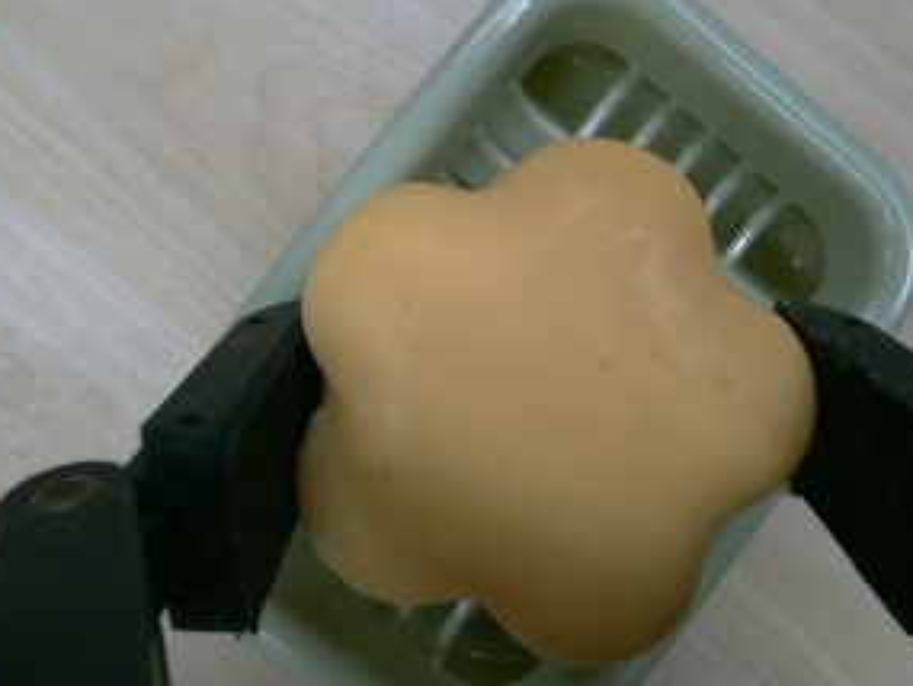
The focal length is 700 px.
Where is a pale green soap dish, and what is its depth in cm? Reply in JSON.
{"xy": [594, 52], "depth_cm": 12.2}
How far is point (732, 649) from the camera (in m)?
0.14
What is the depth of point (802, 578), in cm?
14.5
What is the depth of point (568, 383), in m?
0.07
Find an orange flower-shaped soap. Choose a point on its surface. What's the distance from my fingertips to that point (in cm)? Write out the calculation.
Where the fingertips would meet: pixel (537, 341), depth ≈ 11.2 cm
Orange flower-shaped soap: pixel (565, 415), depth ≈ 7.4 cm
Ahead = object depth - fingertip depth = 7.4 - 11.2 = -3.8 cm
Right of the fingertips ≈ 0.0 cm
Down from the fingertips ≈ 0.6 cm
Straight-line distance = √(ahead² + right² + down²) = √((-3.8)² + 0.0² + 0.6²) = 3.8 cm
